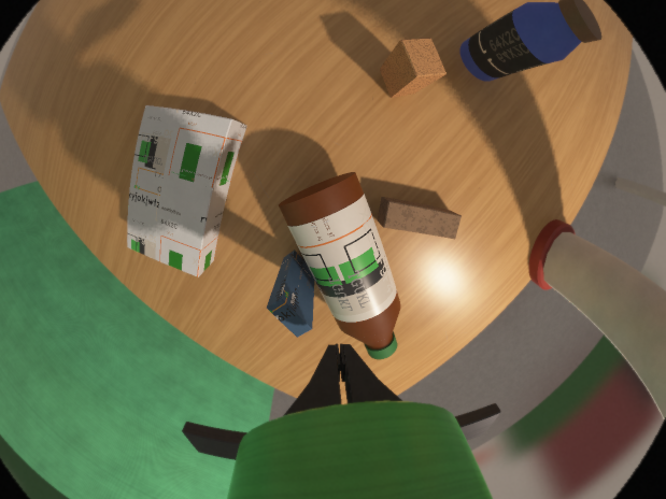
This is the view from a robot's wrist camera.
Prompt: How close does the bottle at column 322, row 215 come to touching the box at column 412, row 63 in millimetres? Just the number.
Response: 70

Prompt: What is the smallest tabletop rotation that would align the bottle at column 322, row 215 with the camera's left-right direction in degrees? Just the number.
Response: 68

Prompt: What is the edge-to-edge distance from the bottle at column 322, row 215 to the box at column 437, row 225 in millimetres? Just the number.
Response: 6

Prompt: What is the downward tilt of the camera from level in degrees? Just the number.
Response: 69

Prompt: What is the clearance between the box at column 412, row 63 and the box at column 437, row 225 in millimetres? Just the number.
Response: 82

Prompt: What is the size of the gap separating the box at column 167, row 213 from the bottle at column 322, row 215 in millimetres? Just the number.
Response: 48

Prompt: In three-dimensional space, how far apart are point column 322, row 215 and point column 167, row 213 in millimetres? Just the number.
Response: 120

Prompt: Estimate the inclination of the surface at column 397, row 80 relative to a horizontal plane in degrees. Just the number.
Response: 90

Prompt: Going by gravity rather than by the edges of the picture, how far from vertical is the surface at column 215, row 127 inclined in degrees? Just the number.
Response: 90

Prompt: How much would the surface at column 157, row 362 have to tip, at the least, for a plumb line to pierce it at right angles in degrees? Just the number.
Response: 90

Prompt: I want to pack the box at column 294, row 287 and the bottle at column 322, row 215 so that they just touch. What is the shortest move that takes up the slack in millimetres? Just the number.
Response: 5

